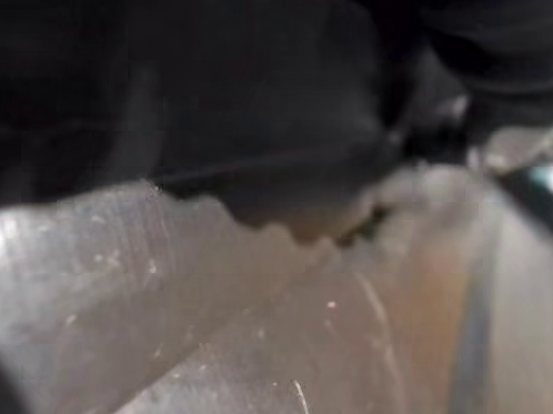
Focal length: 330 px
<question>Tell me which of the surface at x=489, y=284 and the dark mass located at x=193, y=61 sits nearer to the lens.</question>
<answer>The dark mass located at x=193, y=61.</answer>
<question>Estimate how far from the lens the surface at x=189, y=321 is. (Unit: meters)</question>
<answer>About 0.072 meters.</answer>
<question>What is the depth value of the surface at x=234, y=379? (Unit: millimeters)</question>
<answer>About 74 millimeters.</answer>
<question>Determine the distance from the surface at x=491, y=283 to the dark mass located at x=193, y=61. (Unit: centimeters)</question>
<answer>About 12.9 centimeters.</answer>
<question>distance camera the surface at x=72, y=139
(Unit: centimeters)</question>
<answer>About 5.5 centimeters.</answer>
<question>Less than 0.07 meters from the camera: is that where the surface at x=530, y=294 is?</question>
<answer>No.</answer>
